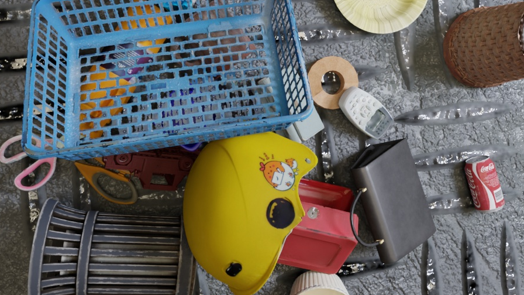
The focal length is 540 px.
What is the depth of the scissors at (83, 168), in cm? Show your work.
Edge pixels: (17, 177), (137, 199)
Real span across the line of sight: about 20.4 cm
Span in pixels = sqrt((137 - 17)^2 + (199 - 177)^2) = 122 px
Depth = focal length * real span / span in pixels = 540 * 20.4 / 122 = 90.3 cm
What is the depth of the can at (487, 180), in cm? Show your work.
Edge pixels: (475, 156), (492, 211)
Real span across the line of sight: about 10.6 cm
Span in pixels = sqrt((492 - 475)^2 + (211 - 156)^2) = 58 px
Depth = focal length * real span / span in pixels = 540 * 10.6 / 58 = 98.7 cm
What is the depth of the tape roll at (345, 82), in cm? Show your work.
Edge pixels: (333, 55), (333, 109)
Real span across the line of sight: about 9.6 cm
Span in pixels = 109 - 55 = 54 px
Depth = focal length * real span / span in pixels = 540 * 9.6 / 54 = 96.0 cm
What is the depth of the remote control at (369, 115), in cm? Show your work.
Edge pixels: (343, 92), (386, 130)
Real span across the line of sight: about 10.2 cm
Span in pixels = sqrt((386 - 343)^2 + (130 - 92)^2) = 57 px
Depth = focal length * real span / span in pixels = 540 * 10.2 / 57 = 96.6 cm
